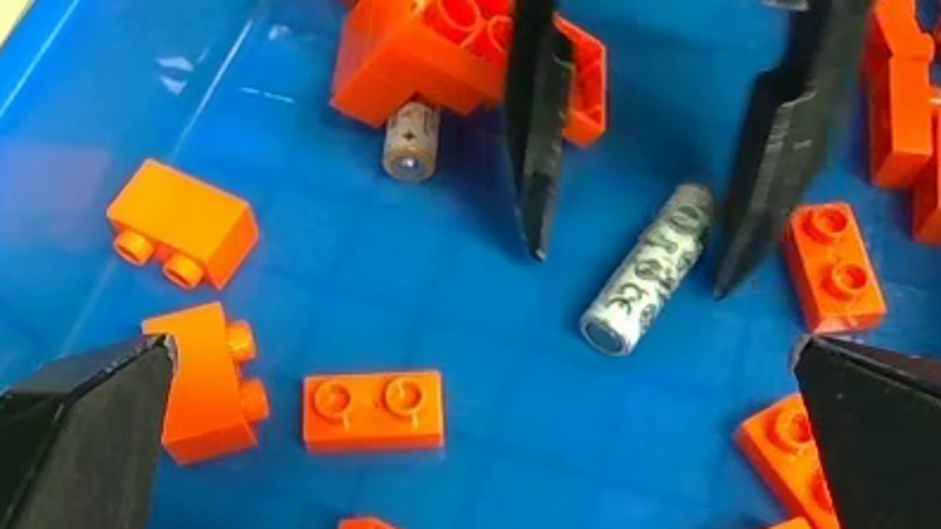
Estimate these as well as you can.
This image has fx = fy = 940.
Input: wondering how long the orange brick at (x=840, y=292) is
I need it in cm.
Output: 2.9
